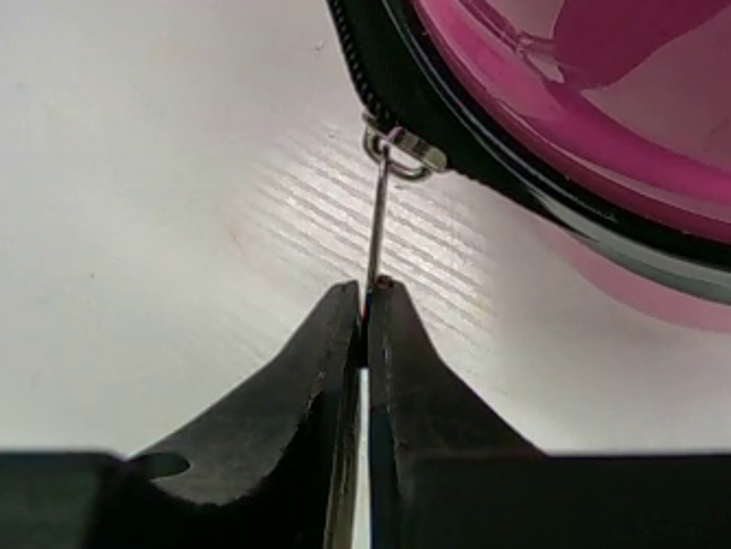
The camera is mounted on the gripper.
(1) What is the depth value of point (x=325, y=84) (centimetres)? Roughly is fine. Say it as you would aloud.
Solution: Twenty-six centimetres.
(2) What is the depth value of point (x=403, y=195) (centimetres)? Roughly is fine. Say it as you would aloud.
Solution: Twenty-five centimetres.
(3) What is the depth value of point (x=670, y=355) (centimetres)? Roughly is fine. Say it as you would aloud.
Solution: Twenty-two centimetres.
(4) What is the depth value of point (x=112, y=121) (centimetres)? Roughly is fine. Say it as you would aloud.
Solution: Twenty-eight centimetres.
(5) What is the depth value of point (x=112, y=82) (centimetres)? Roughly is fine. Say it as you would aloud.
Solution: Twenty-eight centimetres.
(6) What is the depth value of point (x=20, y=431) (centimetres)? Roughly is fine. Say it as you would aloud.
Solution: Twenty-six centimetres.
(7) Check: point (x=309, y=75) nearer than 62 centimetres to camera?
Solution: Yep.
